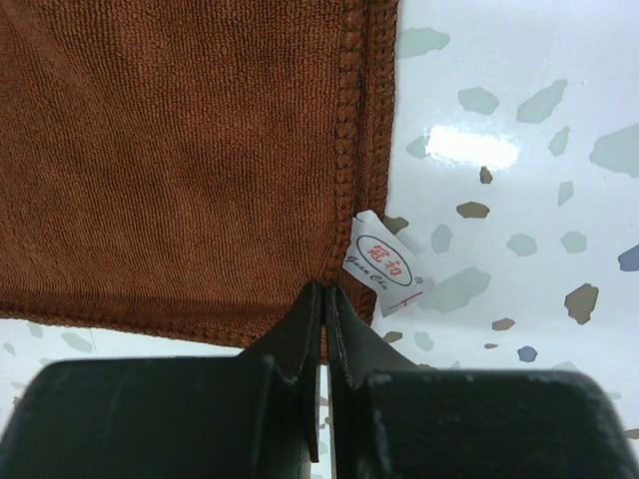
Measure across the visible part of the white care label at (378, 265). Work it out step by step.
True size ≈ 2.1 cm
Opposite edges: (360, 281), (403, 244)
Apparent size = √((403 - 360)² + (281 - 244)²) = 57 px
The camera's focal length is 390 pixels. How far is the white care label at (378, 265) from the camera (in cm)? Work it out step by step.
Distance = focal length · true size / apparent size = 390 · 2.1 / 57 = 14.4 cm
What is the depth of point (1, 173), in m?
0.135
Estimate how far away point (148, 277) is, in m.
0.155
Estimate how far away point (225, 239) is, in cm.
14.2
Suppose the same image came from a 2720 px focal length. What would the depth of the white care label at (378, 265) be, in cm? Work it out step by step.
Distance = focal length · true size / apparent size = 2720 · 2.1 / 57 = 100.2 cm
